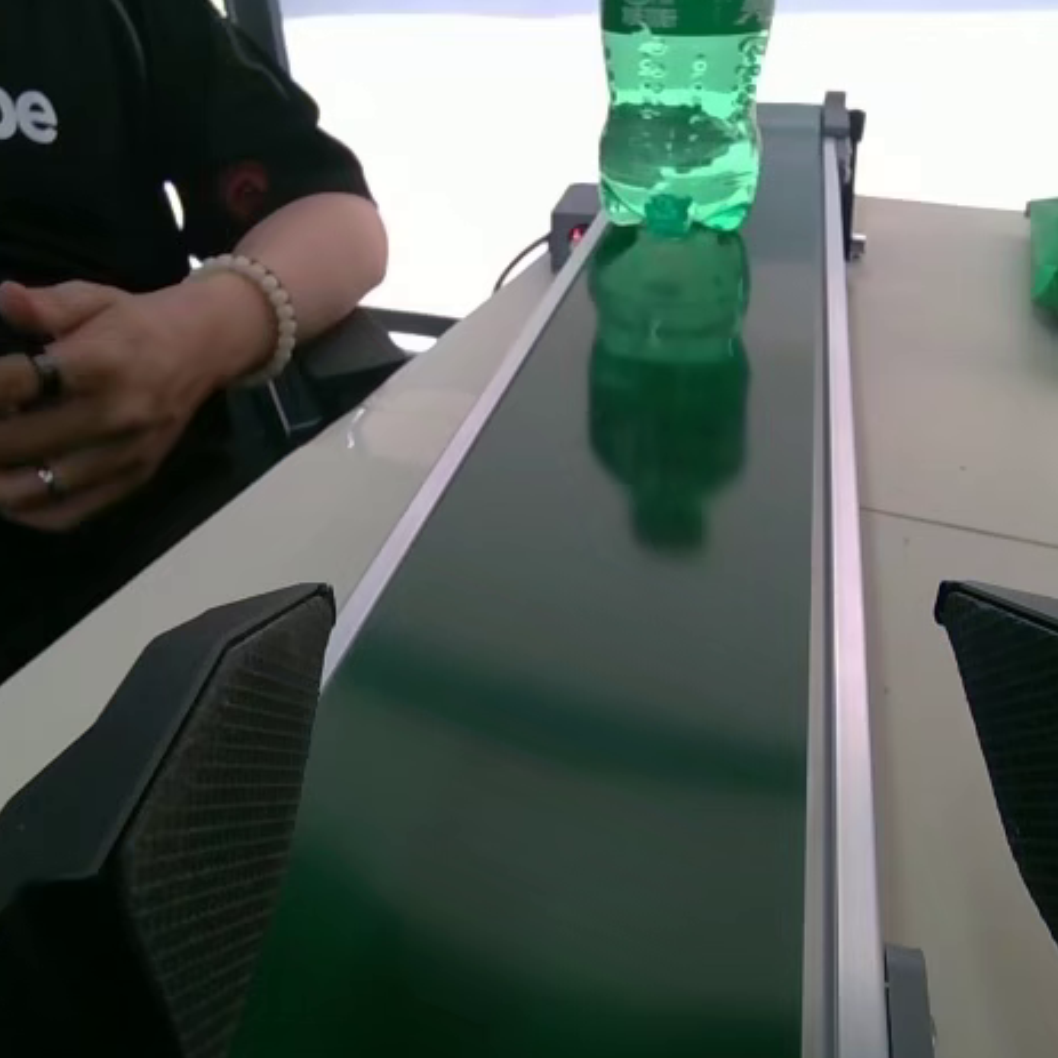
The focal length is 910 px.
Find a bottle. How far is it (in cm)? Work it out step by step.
Pixel: (684, 30)
Edge pixels: (611, 102), (755, 104)
Size in pixels = √((755 - 611)² + (104 - 102)²) = 144 px
True size ≈ 5.4 cm
Depth = focal length × true size / size in pixels = 910 × 5.4 / 144 = 34.1 cm
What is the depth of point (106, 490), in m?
0.417
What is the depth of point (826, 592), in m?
0.172
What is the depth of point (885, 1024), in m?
0.109
